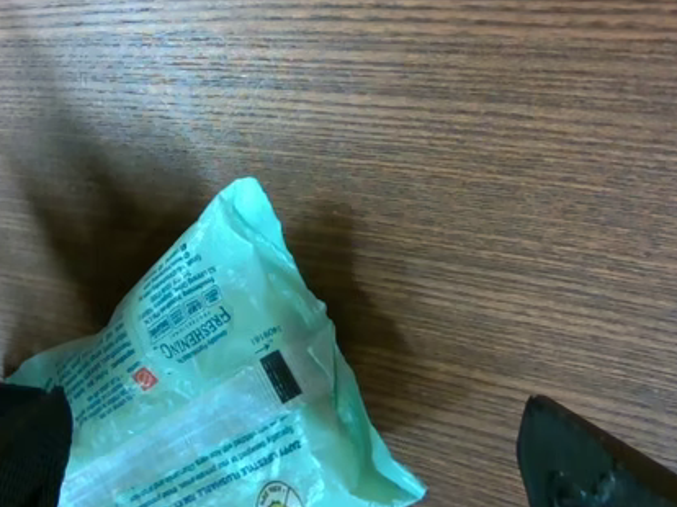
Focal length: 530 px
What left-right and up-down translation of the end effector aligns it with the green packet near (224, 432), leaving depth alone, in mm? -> 17 millimeters left, then 27 millimeters down
